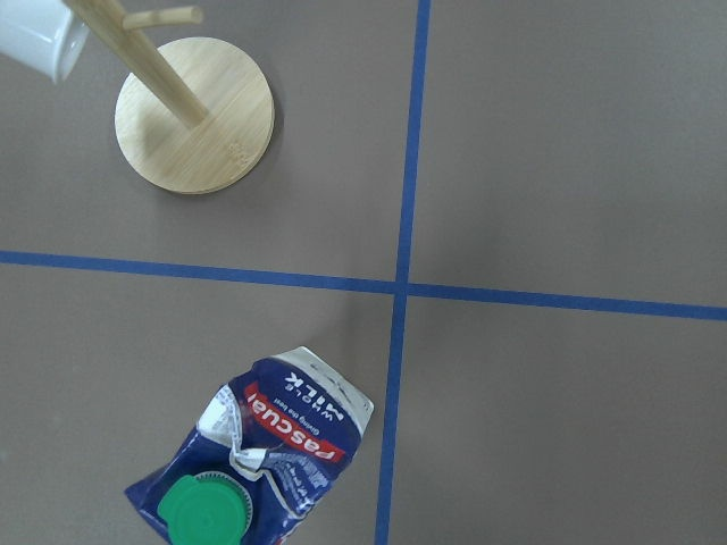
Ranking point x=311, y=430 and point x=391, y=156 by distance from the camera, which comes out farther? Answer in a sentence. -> That would be point x=391, y=156.
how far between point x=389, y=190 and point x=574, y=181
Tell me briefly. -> About 14 centimetres, straight-line.
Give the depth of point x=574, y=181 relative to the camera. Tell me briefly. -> Depth: 41 centimetres.
